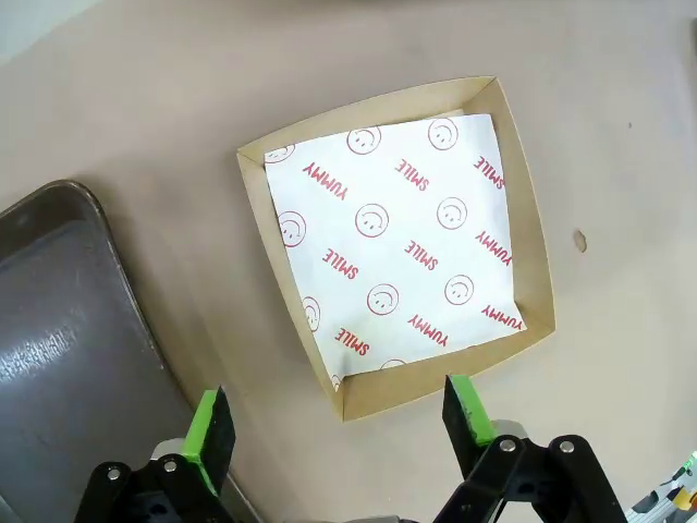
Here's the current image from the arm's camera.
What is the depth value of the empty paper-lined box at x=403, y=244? roughly 21 centimetres
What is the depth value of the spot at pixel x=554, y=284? roughly 23 centimetres
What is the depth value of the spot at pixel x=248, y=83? roughly 18 centimetres
